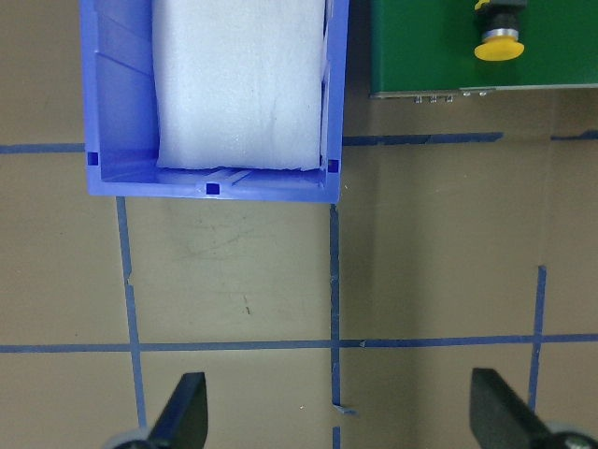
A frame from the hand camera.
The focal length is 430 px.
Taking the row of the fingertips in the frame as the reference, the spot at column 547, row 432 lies below it.
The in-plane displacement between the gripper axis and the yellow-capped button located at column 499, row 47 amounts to 6 inches right and 7 inches up.
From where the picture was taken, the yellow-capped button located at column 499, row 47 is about 14 inches away.
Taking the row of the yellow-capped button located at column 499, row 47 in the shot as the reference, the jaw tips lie below it.
